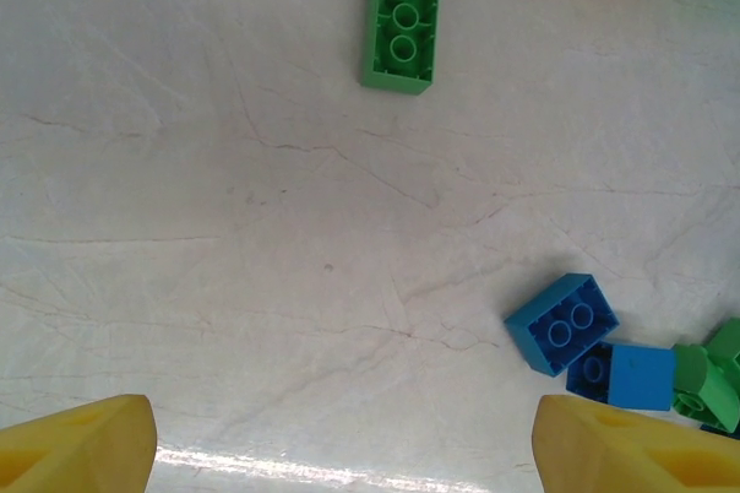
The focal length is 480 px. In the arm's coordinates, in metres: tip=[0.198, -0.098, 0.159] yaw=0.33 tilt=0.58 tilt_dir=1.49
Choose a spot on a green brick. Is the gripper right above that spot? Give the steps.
Green brick: at (398, 65)
Spot straight below the gripper: (265, 334)
Gap right in the image ≈ 0.061 m
Gap up in the image ≈ 0.129 m
Image right, in the arm's axes = (cos(yaw), sin(yaw)) = (cos(0.33), sin(0.33)) = (0.946, 0.324)
Image up, in the arm's axes = (-sin(yaw), cos(yaw)) = (-0.324, 0.946)
Move = gap right × image right + gap up × image up = 0.061 × (0.946, 0.324) + 0.129 × (-0.324, 0.946) = (0.016, 0.142) m
Target = tip + move = (0.198, -0.098) + (0.016, 0.142) = (0.214, 0.044) m
Distance to move = √(0.016² + 0.142²) = 0.143 m
Lined up (within 0.02 m)? 0.143 ≥ 0.02, so no
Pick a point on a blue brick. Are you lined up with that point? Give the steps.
Blue brick: at (570, 317)
Spot straight below the gripper: (265, 334)
Gap right in the image ≈ 0.151 m
Gap up in the image ≈ 0.006 m
Image right, in the arm's axes = (cos(yaw), sin(yaw)) = (cos(0.33), sin(0.33)) = (0.946, 0.324)
Image up, in the arm's axes = (-sin(yaw), cos(yaw)) = (-0.324, 0.946)
Move = gap right × image right + gap up × image up = 0.151 × (0.946, 0.324) + 0.006 × (-0.324, 0.946) = (0.141, 0.055) m
Target = tip + move = (0.198, -0.098) + (0.141, 0.055) = (0.339, -0.043) m
Distance to move = √(0.141² + 0.055²) = 0.151 m
Lined up (within 0.02 m)? 0.151 ≥ 0.02, so no
